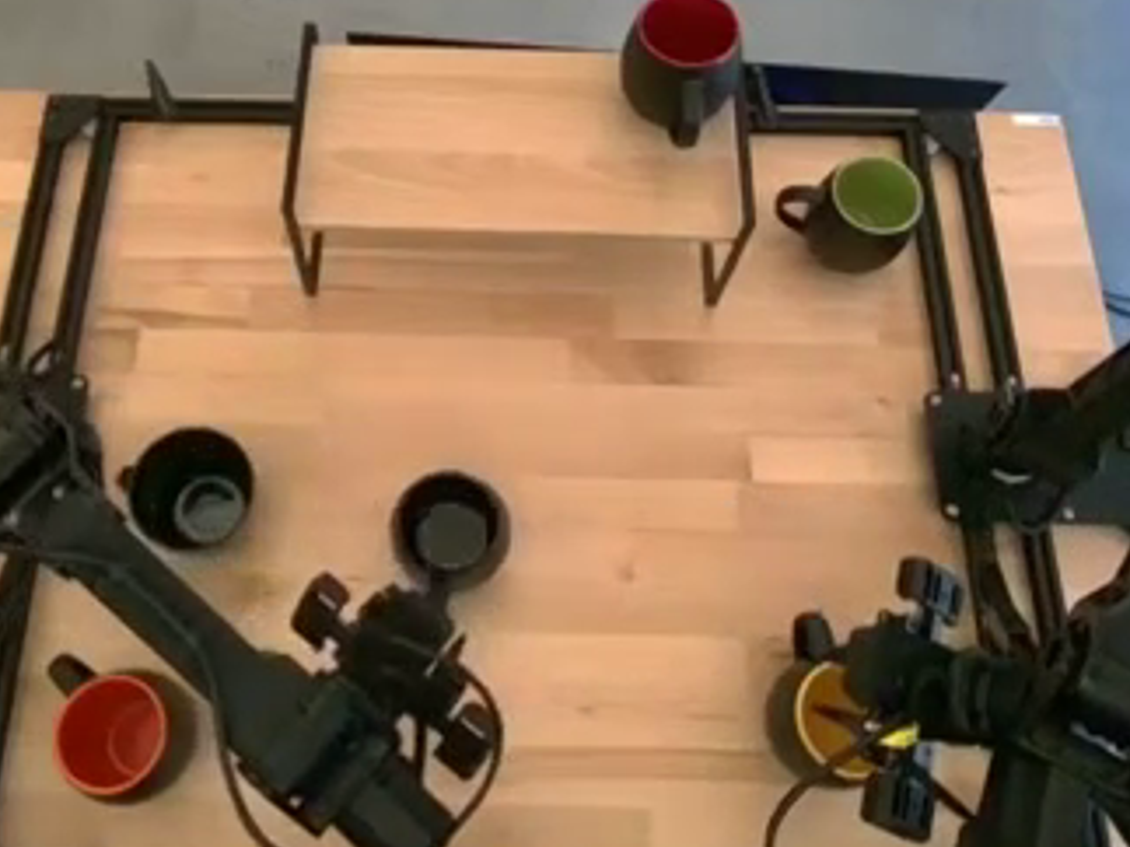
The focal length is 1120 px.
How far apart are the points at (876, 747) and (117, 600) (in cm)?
50.9
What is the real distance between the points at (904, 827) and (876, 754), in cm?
5.0
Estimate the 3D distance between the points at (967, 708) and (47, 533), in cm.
57.5
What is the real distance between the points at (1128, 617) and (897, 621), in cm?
18.8
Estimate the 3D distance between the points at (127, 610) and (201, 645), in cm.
4.8
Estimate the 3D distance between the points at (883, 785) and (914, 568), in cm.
14.5
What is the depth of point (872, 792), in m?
0.726
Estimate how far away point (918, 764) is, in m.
0.742
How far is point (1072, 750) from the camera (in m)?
0.633
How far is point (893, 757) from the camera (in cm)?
74.9
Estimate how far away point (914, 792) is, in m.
0.727
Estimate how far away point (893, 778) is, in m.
0.724
